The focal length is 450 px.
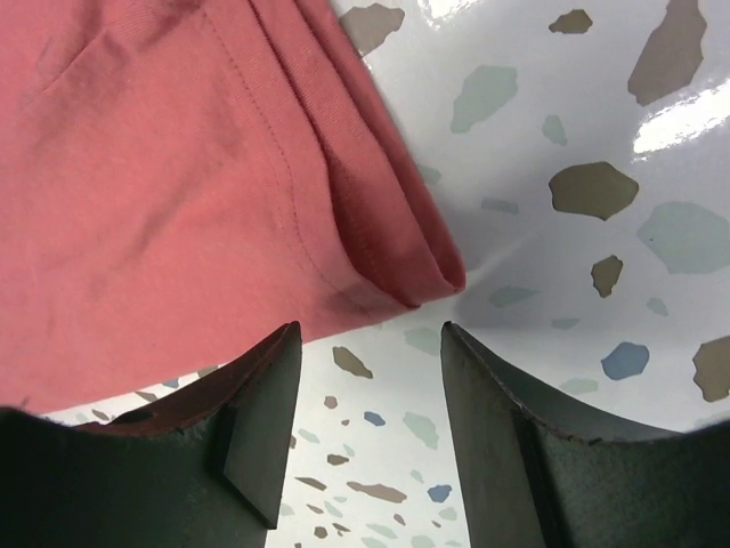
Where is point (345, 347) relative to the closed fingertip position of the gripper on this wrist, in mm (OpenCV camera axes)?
(-10, 9, 30)

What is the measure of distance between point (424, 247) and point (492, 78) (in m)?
0.05

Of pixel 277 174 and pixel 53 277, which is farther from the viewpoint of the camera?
pixel 53 277

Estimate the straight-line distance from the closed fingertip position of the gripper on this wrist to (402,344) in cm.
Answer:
2.3

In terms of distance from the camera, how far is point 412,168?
0.13 metres

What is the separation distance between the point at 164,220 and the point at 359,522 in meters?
0.18

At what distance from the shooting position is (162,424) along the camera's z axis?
0.07 m

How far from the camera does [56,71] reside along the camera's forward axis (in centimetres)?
16.1

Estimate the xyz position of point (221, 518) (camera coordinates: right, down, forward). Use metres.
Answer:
(-0.026, 0.040, 0.075)

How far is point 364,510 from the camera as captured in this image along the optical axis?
23.4cm

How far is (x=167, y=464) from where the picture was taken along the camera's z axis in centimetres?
5.5

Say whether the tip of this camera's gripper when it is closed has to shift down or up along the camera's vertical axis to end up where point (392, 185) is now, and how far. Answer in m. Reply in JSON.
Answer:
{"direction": "up", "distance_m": 0.047}

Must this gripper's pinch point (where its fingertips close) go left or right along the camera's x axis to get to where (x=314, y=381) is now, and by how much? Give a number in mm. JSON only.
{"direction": "left", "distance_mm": 25}

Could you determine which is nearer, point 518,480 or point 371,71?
point 518,480

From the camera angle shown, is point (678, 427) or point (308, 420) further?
point (308, 420)

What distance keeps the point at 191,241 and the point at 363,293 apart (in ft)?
0.25

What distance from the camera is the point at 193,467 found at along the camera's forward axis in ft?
0.21

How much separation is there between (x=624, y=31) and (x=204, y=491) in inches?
4.88

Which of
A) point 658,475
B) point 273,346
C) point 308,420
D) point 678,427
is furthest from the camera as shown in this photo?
point 308,420

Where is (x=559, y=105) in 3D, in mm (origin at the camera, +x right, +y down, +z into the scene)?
(46, -44, 111)

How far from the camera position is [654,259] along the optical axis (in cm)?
12.1

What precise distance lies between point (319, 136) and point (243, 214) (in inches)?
1.78

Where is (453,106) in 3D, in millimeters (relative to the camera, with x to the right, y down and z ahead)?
(21, -47, 120)

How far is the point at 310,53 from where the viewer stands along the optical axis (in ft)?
0.41

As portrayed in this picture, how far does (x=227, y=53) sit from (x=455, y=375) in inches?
4.58

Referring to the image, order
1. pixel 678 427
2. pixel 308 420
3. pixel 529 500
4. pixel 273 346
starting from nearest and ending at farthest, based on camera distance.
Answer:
pixel 529 500 < pixel 273 346 < pixel 678 427 < pixel 308 420

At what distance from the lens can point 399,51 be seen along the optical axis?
11.8cm
